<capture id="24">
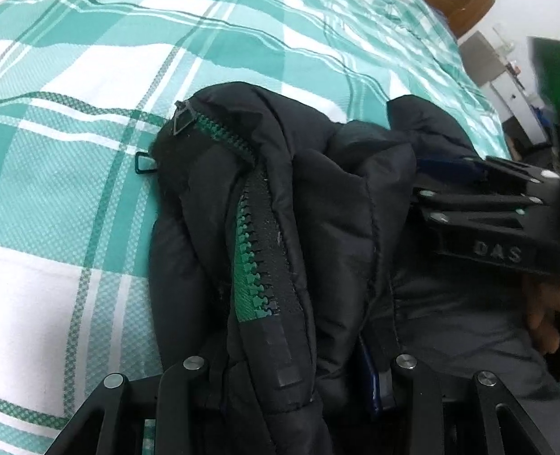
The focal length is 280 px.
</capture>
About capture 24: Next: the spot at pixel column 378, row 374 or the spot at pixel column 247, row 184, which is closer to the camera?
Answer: the spot at pixel column 378, row 374
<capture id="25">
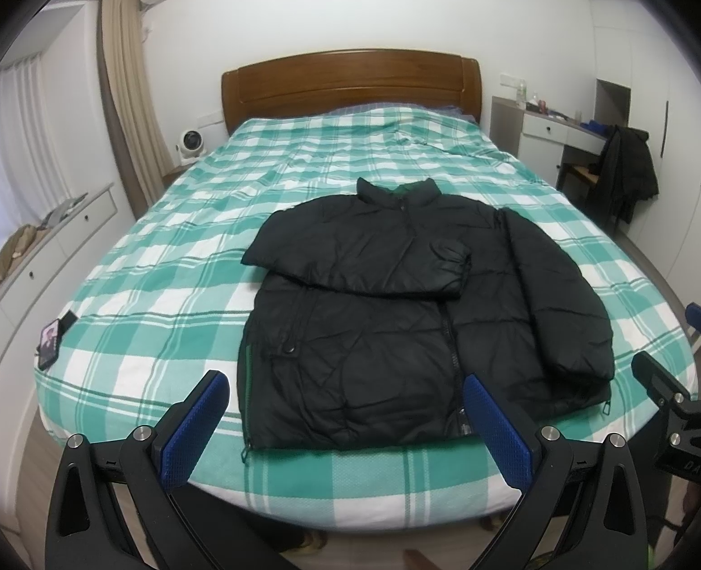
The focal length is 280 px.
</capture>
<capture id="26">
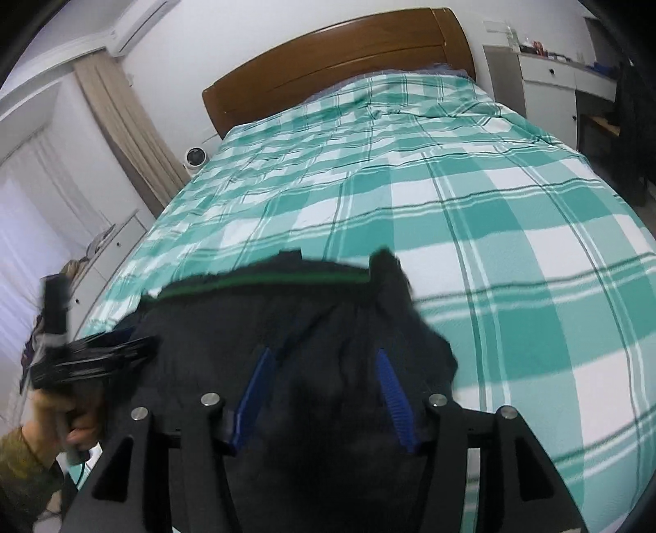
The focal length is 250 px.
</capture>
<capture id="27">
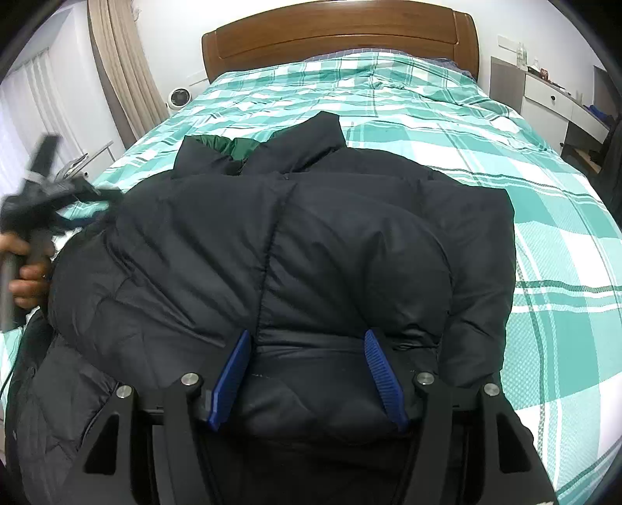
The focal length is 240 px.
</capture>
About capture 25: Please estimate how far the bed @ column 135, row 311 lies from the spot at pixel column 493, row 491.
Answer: 63.9cm
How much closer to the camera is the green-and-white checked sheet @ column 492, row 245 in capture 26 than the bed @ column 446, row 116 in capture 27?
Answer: 17.8cm
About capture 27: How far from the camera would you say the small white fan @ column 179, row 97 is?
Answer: 134.8cm
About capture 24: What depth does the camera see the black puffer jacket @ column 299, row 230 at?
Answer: 9.2cm
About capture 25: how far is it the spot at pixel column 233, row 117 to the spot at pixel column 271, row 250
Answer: 177.5cm
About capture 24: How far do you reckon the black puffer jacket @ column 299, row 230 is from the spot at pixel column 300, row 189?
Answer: 1.4cm
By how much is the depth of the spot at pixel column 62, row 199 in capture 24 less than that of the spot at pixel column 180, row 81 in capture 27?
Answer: 123.6cm
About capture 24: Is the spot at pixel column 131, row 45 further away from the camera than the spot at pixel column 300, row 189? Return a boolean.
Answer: true
